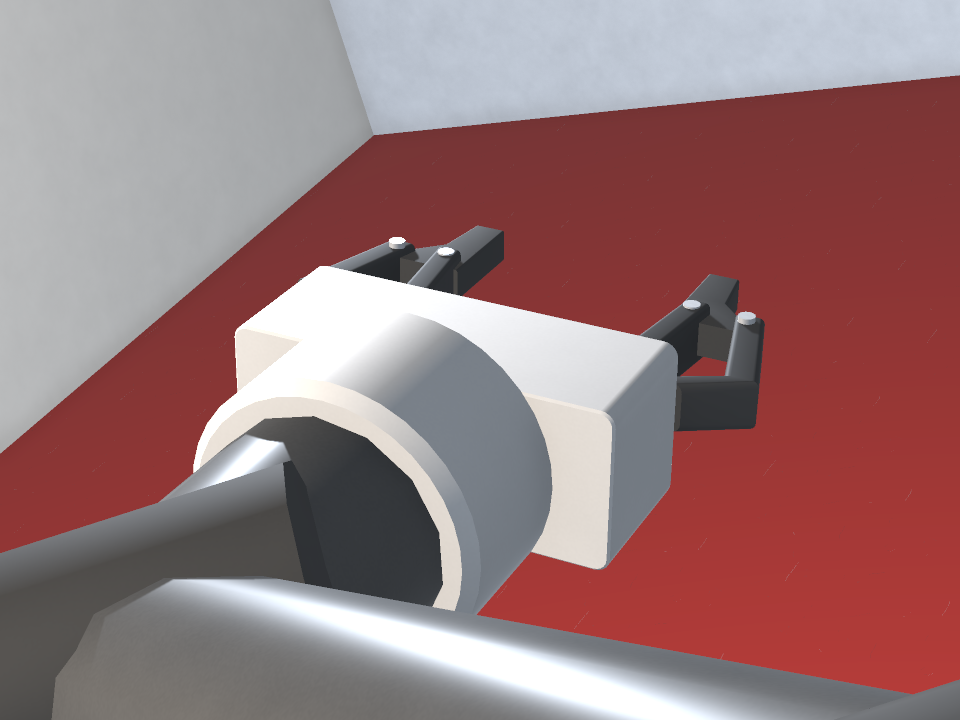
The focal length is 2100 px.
lens-to-point at 385,667 distance: 29.2 centimetres
range to the point at 249,621: 33.3 centimetres
further back: the point at 268,423 or the point at 16,7: the point at 16,7
closest to lens, the point at 501,312 or the point at 25,662: the point at 25,662
sensor-to-point at 505,539 distance: 45.6 centimetres
